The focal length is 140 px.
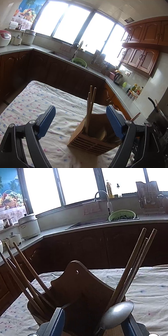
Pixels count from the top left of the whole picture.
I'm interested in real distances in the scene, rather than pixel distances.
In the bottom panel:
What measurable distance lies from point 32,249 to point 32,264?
15.8 centimetres

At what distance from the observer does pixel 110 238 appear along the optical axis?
4.343ft

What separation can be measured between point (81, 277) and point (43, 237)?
1474mm

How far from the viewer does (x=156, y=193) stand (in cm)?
134.4

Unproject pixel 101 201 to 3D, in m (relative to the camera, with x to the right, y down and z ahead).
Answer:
(0.227, -0.686, 1.736)

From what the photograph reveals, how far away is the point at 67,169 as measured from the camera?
1917 millimetres

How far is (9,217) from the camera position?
6.204 ft

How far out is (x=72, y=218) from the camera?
6.527 ft

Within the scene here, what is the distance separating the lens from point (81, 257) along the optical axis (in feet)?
4.961

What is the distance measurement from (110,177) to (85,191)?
43.8cm

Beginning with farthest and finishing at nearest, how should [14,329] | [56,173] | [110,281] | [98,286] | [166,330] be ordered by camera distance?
[56,173] > [110,281] > [14,329] > [166,330] > [98,286]

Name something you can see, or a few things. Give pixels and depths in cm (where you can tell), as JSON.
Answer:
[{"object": "wooden utensil holder", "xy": [88, 334]}, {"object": "metal spoon", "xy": [117, 315], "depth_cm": 9.9}, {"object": "green colander", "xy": [121, 213], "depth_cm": 154.3}]

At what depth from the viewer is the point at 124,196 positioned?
63.63 inches

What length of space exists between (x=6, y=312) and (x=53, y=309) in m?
0.314

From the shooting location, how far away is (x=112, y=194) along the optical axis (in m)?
1.674

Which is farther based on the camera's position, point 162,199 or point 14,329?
point 162,199

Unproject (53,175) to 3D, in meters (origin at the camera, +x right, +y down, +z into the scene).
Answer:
(-0.507, -1.305, 2.001)

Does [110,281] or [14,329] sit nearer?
[14,329]
